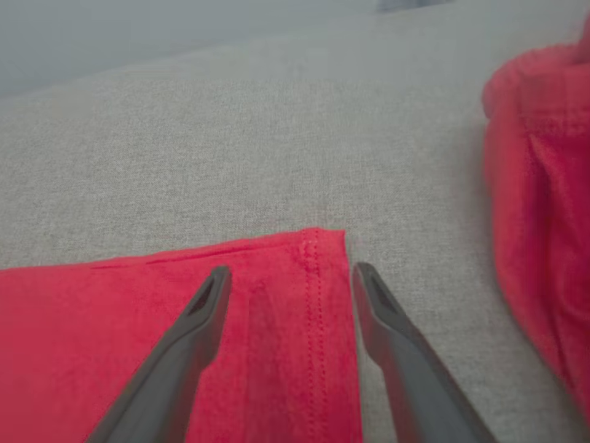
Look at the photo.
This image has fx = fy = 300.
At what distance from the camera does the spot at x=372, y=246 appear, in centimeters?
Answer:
Around 13.9 cm.
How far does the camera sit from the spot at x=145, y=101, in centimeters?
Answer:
Around 24.0 cm.
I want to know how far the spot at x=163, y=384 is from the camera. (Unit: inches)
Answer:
Around 2.4 in.
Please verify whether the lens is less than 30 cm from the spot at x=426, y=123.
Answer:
Yes.
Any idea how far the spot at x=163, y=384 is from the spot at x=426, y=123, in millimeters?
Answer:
Around 174 mm.
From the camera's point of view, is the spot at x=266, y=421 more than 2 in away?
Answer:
Yes.
